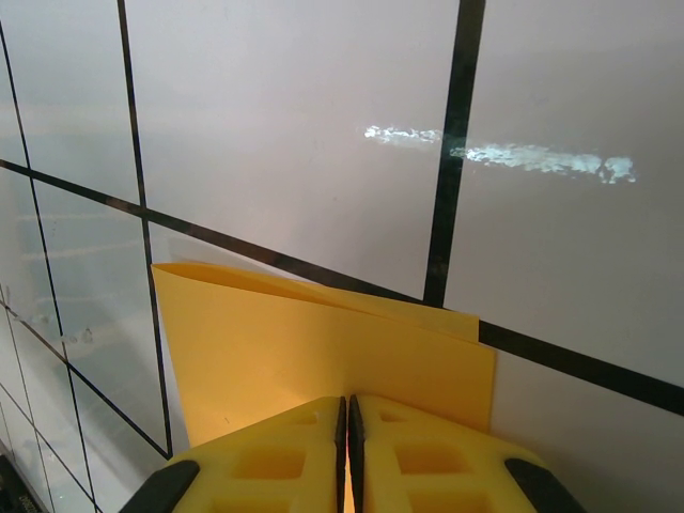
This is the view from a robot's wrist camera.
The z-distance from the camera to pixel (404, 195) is 2.9 in.
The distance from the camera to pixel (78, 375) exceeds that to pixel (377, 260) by 5.3 in.
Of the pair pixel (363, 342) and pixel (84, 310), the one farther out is pixel (84, 310).
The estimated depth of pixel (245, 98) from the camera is 3.6 in.
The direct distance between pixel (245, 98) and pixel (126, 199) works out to 2.7 in.
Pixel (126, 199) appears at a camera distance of 5.4 in.
